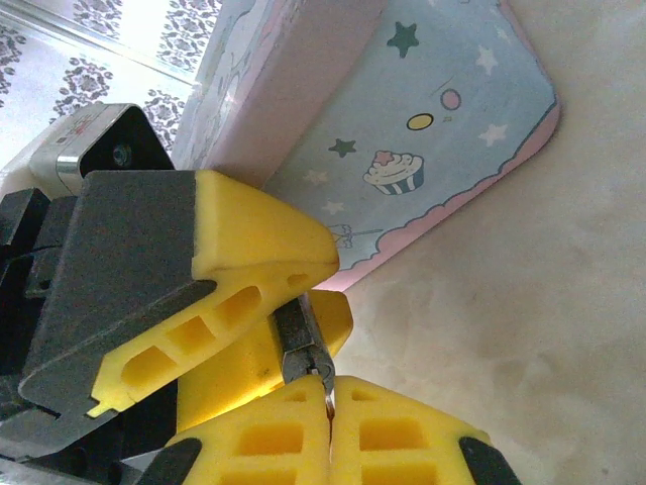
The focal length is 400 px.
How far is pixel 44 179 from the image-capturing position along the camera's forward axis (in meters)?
0.14

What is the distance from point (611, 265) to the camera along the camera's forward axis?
0.280 feet

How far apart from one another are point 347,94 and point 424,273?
7.0 centimetres

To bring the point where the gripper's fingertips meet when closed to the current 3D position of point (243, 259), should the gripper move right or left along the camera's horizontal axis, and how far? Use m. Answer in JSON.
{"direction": "left", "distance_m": 0.017}

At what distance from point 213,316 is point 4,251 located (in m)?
0.06

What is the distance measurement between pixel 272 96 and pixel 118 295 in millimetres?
52

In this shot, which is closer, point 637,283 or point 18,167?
point 637,283

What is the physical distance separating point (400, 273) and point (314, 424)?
3.39 inches

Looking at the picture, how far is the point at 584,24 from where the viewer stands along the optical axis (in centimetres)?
10.5

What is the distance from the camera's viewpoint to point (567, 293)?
92mm

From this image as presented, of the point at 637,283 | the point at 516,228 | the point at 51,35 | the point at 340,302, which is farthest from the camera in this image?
the point at 51,35

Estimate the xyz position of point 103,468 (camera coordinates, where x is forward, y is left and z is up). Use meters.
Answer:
(0.109, 0.061, -0.062)

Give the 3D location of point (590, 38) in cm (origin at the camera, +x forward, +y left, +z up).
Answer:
(10.2, -7.0, 5.4)

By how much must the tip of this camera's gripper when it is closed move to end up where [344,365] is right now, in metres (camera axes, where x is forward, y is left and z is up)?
(0.068, -0.008, -0.013)

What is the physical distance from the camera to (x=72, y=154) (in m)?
0.14

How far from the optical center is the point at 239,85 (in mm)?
91

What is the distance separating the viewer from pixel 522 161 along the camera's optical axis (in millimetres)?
108

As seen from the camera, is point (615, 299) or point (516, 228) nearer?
point (615, 299)

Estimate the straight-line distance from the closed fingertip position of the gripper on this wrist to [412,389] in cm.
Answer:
4.5

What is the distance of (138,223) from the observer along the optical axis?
8.9cm

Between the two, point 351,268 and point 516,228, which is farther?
point 351,268

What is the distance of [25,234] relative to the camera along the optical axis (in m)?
0.10

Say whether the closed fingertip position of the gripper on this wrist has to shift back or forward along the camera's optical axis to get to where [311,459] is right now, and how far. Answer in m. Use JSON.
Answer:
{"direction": "back", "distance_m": 0.035}

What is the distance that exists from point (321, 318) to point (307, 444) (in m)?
0.07

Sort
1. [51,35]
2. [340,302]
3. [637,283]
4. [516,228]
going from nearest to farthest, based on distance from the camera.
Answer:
[637,283], [516,228], [340,302], [51,35]

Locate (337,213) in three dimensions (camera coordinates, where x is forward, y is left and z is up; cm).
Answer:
(12.0, -0.4, 1.0)

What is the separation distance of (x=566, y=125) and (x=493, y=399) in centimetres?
7.3
